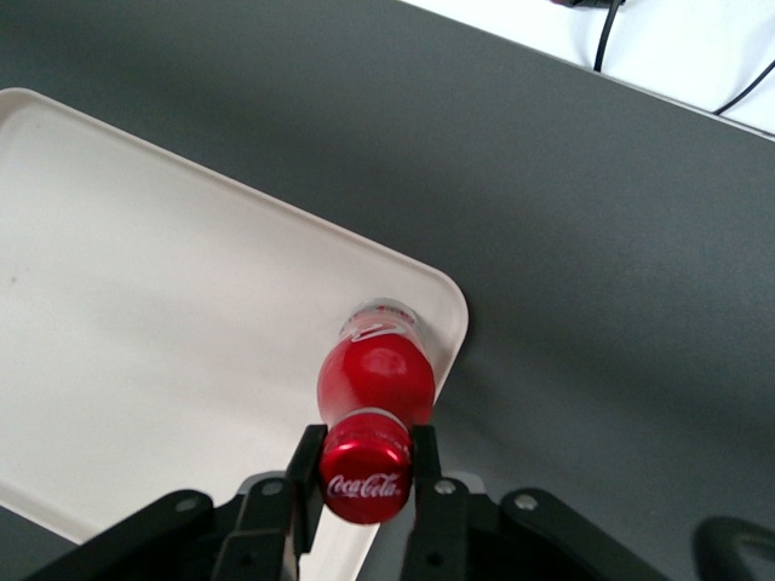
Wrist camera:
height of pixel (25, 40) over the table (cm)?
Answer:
About 0.0 cm
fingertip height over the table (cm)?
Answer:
About 16.6 cm
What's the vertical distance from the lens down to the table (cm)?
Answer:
About 32.3 cm
